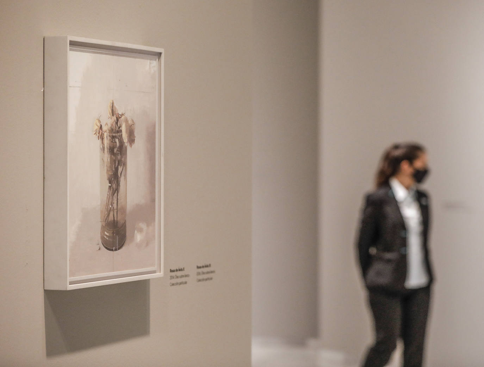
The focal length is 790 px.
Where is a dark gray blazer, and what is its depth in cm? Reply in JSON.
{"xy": [388, 240], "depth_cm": 456.9}
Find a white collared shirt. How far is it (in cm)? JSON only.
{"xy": [411, 235], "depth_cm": 458.9}
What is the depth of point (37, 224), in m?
2.41
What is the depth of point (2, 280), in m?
2.38
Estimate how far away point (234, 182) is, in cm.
294.7
